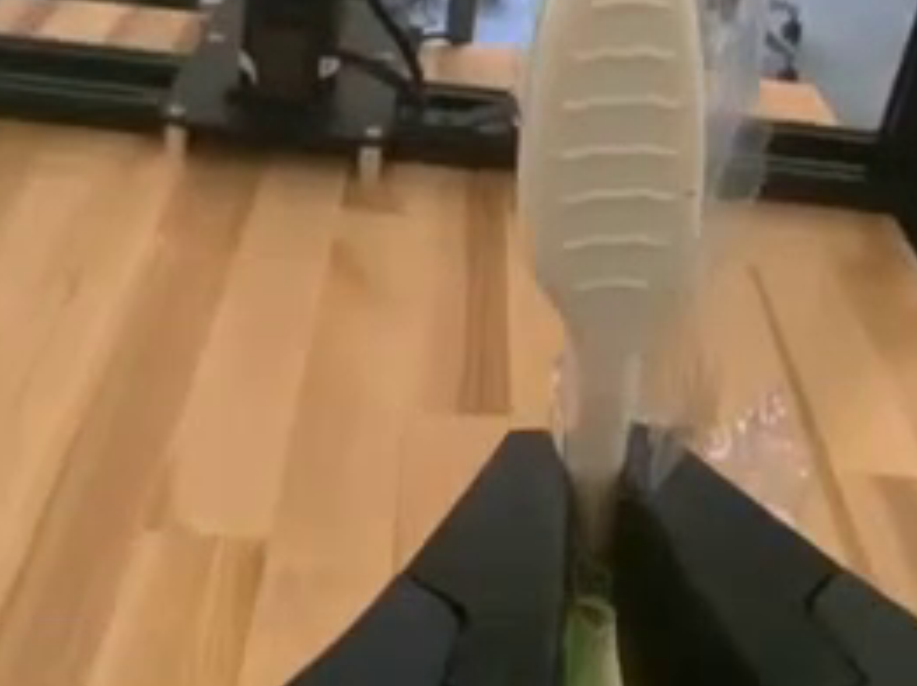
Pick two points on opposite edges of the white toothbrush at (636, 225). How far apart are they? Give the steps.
Physical size ≈ 1.2 cm
Edge pixels: (526, 225), (698, 225)
Apparent size = 698 - 526 = 172 px
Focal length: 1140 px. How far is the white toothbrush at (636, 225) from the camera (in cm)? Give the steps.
Depth = focal length · physical size / apparent size = 1140 · 1.2 / 172 = 8.0 cm
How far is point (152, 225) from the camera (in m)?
0.561
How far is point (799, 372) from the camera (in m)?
0.522
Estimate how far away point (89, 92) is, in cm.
63.7
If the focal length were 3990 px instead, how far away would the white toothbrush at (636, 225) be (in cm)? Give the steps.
Depth = focal length · physical size / apparent size = 3990 · 1.2 / 172 = 27.8 cm
